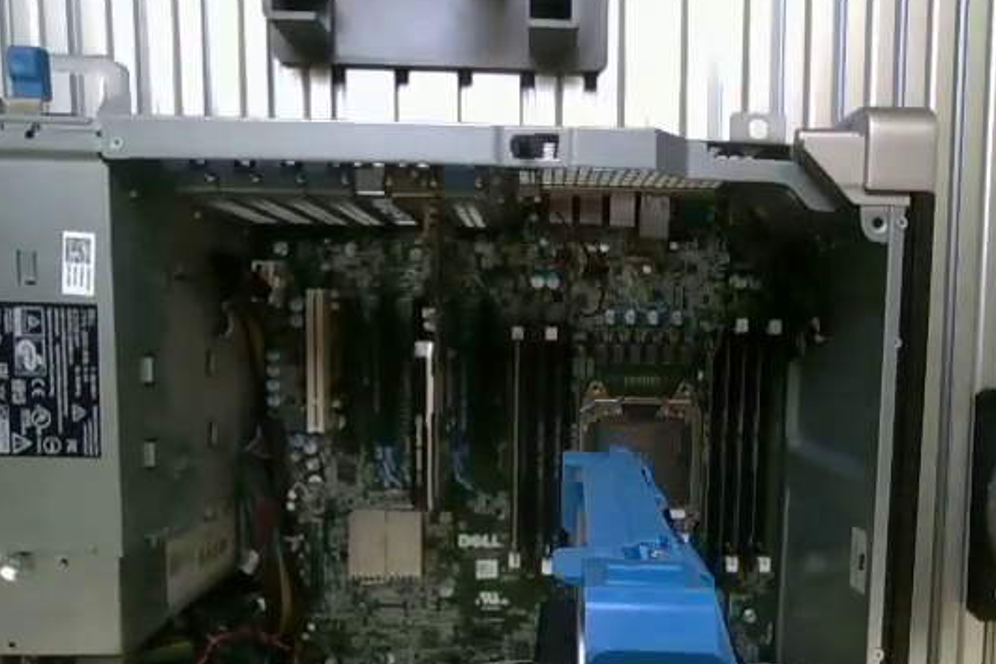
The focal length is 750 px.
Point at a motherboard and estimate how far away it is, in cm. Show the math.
Pixel: (421, 543)
Opposite edges: (284, 447), (775, 406)
Size in pixels = √((775 - 284)² + (447 - 406)²) = 493 px
True size ≈ 31.3 cm
Distance = focal length × true size / size in pixels = 750 × 31.3 / 493 = 47.6 cm
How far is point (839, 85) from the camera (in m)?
0.478
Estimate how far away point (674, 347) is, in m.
0.471
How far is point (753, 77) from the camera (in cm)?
47.5
